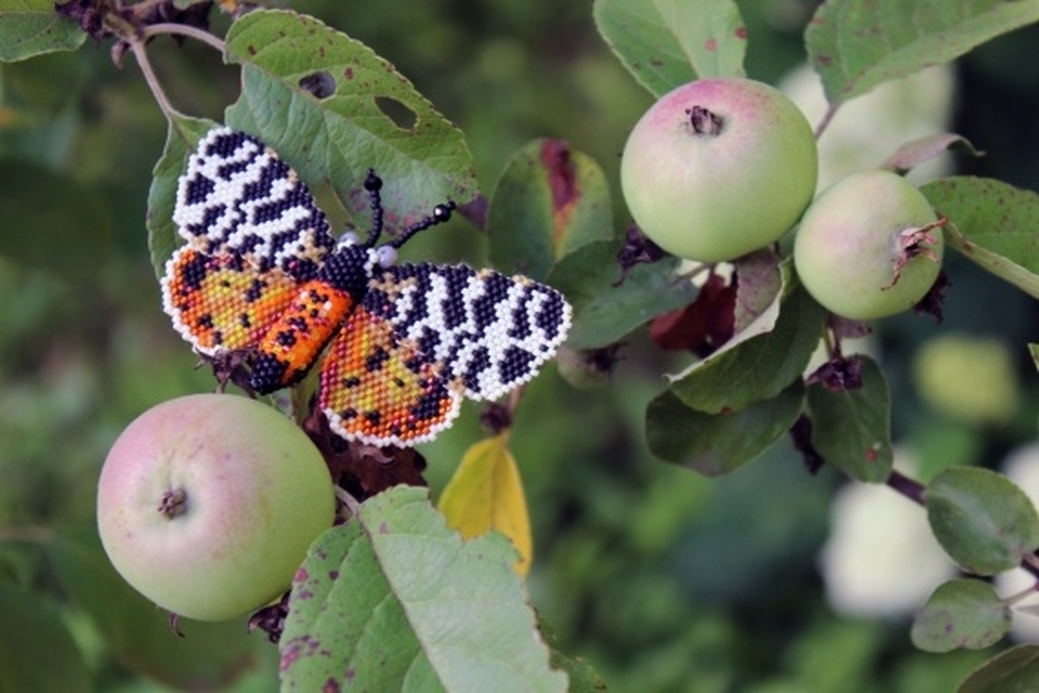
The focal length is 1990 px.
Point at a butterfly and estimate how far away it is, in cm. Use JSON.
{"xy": [341, 299], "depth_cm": 40.4}
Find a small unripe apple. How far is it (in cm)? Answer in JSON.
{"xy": [212, 504], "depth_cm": 36.7}
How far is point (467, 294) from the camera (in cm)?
40.6
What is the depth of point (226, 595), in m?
0.371
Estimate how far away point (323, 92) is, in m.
0.433
